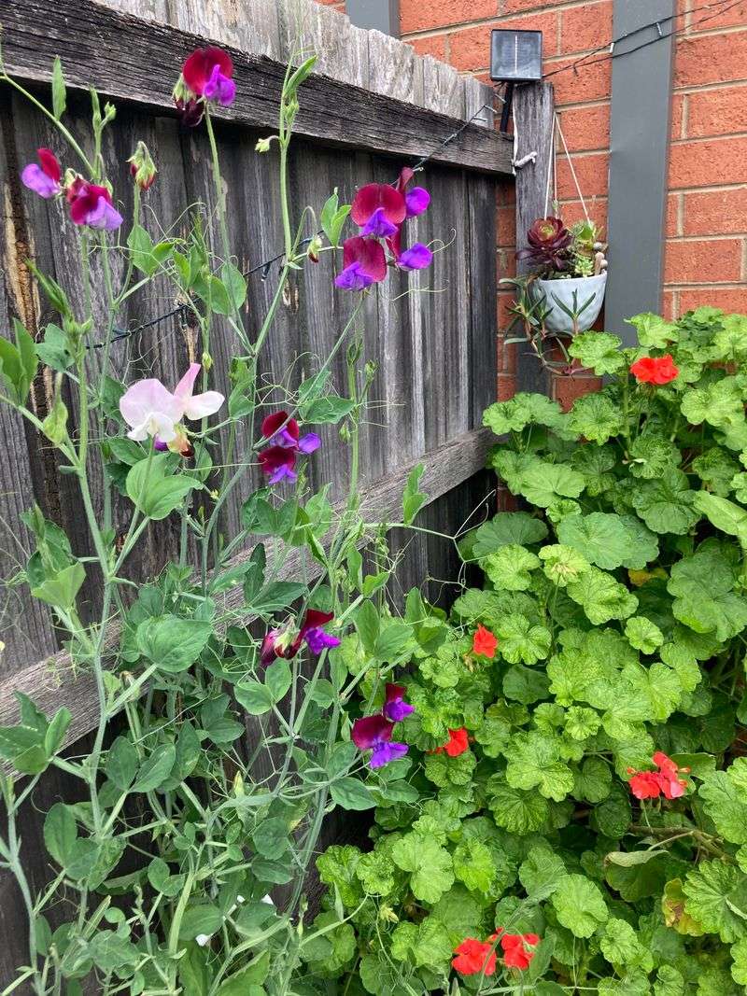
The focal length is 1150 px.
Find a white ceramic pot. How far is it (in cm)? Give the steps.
Pixel: (567, 299)
Edge pixels: (535, 300), (603, 295)
Span in the image = sqrt((603 - 535)**2 + (300 - 295)**2) = 68 px
True span ~ 14.7 cm
Distance from the camera = focal length * true span / span in the image = 1150 * 14.7 / 68 = 248.6 cm
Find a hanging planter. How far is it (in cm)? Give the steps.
Pixel: (566, 273)
Edge pixels: (560, 218), (572, 335)
Span in the image = sqrt((572 - 560)**2 + (335 - 218)**2) = 118 px
True span ~ 25.0 cm
Distance from the camera = focal length * true span / span in the image = 1150 * 25.0 / 118 = 243.6 cm
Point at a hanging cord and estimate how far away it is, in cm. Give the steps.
Pixel: (571, 167)
Edge pixels: (556, 112), (587, 220)
Span in the image = sqrt((587 - 556)**2 + (220 - 112)**2) = 112 px
True span ~ 24.5 cm
Distance from the camera = focal length * true span / span in the image = 1150 * 24.5 / 112 = 251.6 cm
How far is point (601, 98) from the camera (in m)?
2.43
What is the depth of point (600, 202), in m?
2.48
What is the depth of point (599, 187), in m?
2.48
